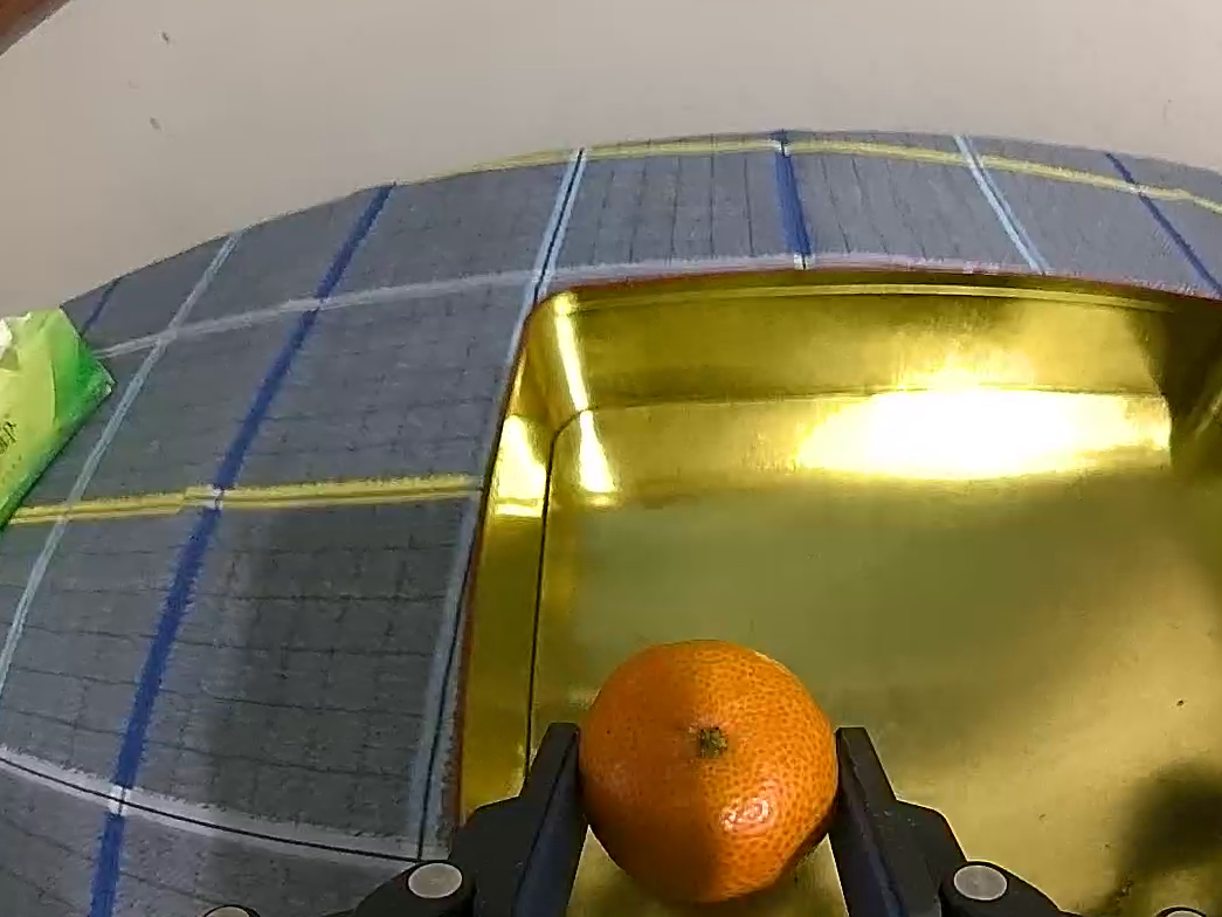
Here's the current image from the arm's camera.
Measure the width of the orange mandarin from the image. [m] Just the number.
0.037

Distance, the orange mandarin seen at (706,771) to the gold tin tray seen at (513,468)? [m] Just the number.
0.095

